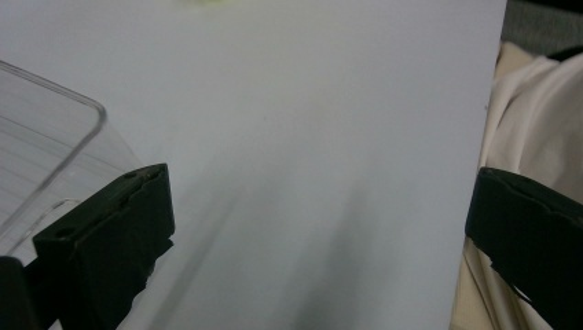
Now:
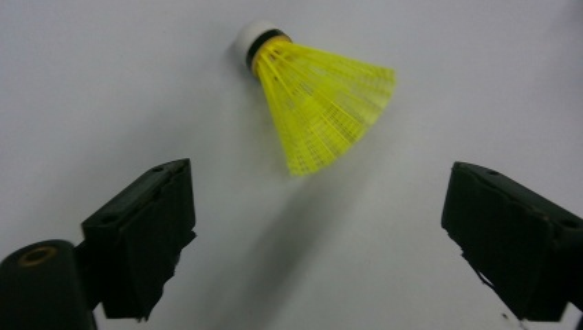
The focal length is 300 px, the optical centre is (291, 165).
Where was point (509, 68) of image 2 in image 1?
out of view
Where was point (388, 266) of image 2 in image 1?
[266, 30]
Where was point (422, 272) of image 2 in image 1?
[288, 31]
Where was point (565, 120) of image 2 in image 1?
out of view
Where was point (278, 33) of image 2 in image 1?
out of view
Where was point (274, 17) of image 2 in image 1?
out of view
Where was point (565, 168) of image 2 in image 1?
out of view
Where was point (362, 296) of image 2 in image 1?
[251, 43]
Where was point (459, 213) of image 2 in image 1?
on the gripper
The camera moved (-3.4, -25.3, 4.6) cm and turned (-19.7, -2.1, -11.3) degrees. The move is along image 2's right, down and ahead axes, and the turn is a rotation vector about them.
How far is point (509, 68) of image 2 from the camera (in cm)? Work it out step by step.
Same point in image 1: out of view, so can't triangulate
Depth ~ 18.0 cm
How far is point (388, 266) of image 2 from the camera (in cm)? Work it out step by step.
Same point in image 1: (266, 30)
Lens distortion: small
Corrected for the turn = (266, 30) rotated by (19.7, 2.1, 11.3) degrees = (318, -125)
Parallax in y = -125 - 266 = -391 px
Pixels from centre = -125 - 165 = -290 px
Depth = (focal length * move down - pixels from centre * move ahead) / parallax = (300 * (-25.3) - (-290) * 4.6) / (-391) = (-7590 - (-1334)) / (-391) = -6256 / (-391) = 16.0 cm
